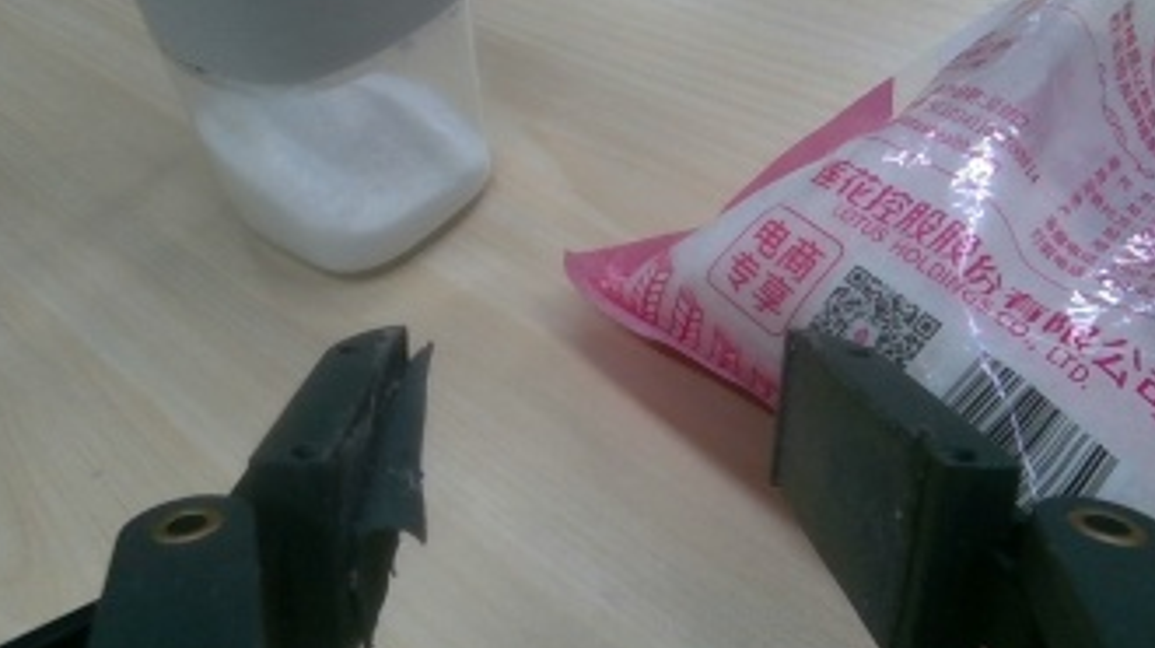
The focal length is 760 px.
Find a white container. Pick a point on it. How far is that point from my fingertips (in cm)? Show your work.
Where the fingertips would meet: pixel (583, 373), depth: about 11.2 cm
White container: pixel (299, 1), depth: about 16.0 cm
Forward = object depth - fingertip depth = 16.0 - 11.2 = 4.8 cm
Right of the fingertips: about -5.6 cm
Down from the fingertips: about -7.6 cm
Straight-line distance = sqrt(forward^2 + right^2 + down^2) = sqrt(4.8^2 + (-5.6)^2 + (-7.6)^2) = 10.6 cm
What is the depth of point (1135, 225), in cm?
15.0
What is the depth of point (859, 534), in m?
0.080
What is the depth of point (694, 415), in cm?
18.9
